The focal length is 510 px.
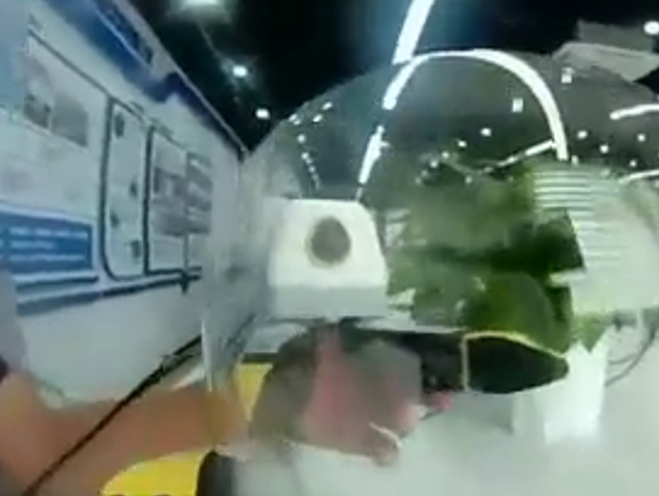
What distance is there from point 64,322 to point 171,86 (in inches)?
91.91

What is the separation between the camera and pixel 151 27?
3458mm

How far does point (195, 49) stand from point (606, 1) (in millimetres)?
3364

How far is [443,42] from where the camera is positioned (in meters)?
3.904

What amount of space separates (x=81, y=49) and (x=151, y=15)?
104.5cm

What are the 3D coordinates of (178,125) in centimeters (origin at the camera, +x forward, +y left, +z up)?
(431.3, 137.1, 101.9)

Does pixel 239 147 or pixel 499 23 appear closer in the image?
pixel 499 23

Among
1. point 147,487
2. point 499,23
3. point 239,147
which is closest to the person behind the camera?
point 147,487

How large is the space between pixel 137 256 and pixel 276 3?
80.20 inches

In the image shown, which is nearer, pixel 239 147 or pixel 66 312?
pixel 66 312

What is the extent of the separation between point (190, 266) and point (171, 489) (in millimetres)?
4800

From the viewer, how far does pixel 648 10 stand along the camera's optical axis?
281.9 cm

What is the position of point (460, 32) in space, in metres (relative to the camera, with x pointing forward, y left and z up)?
(3.712, -0.964, 1.701)

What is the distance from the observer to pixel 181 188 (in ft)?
14.661

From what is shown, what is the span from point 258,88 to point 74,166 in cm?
283.3

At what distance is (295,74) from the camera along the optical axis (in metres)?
4.653

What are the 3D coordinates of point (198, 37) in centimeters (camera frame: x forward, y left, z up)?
(412.2, 123.8, 174.1)

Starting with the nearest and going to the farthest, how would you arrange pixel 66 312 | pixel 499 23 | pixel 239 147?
pixel 66 312
pixel 499 23
pixel 239 147

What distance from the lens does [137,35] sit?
3.216 m

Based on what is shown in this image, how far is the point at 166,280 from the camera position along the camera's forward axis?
405.1 cm

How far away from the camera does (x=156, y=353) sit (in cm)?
370.7

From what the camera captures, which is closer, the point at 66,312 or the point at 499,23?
the point at 66,312

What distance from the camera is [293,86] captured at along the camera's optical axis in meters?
4.913
